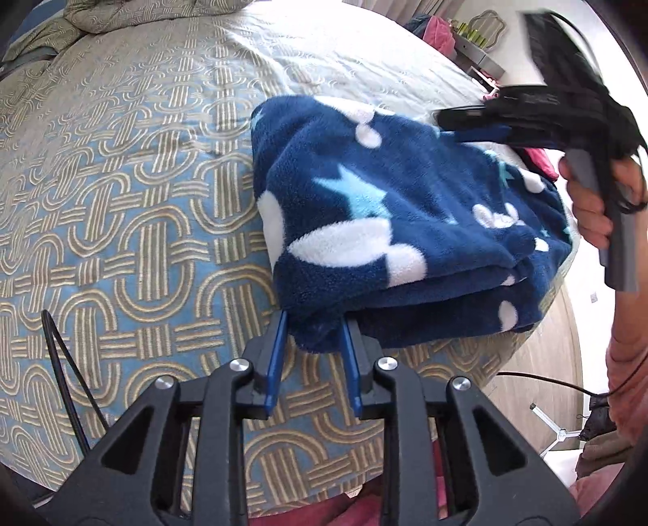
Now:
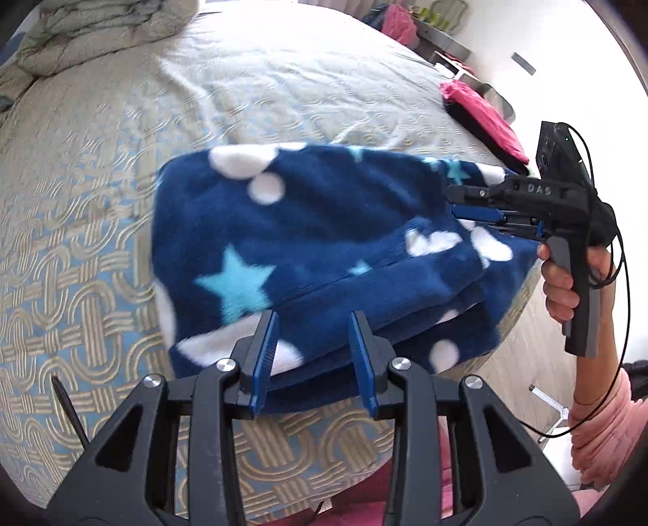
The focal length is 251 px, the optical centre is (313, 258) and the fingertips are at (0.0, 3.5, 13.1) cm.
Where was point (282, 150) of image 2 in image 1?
[376, 112]
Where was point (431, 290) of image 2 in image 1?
[502, 251]
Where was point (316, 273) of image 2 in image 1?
[420, 211]
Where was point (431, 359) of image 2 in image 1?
[499, 315]
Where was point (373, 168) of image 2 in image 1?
[447, 147]
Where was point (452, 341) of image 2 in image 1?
[512, 304]
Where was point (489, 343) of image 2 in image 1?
[535, 316]
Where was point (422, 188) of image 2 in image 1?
[486, 174]
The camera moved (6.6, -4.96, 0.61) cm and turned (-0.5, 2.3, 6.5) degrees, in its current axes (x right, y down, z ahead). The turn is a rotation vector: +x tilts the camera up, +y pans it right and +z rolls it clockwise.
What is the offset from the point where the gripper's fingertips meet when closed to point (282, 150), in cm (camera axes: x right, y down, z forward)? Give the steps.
In image 1: (376, 112)
Lens distortion: too large to triangulate
Estimated depth ≈ 20.9 cm
Right of the camera ≈ -2.8 cm
Down from the camera ≈ -9.8 cm
From the fingertips = (right, down, depth) − fingertips = (-2.8, -9.8, 20.9) − (0.0, 3.5, 13.1) = (-2.8, -13.3, 7.8) cm
Between the fingers? no
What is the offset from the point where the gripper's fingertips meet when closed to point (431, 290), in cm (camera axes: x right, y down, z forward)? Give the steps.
In image 1: (502, 251)
Lens distortion: too large to triangulate
Estimated depth ≈ 17.0 cm
Right of the camera ≈ 8.7 cm
Down from the camera ≈ 2.4 cm
From the fingertips = (right, down, depth) − fingertips = (8.7, 2.4, 17.0) − (0.0, 3.5, 13.1) = (8.7, -1.1, 3.9) cm
Between the fingers? no
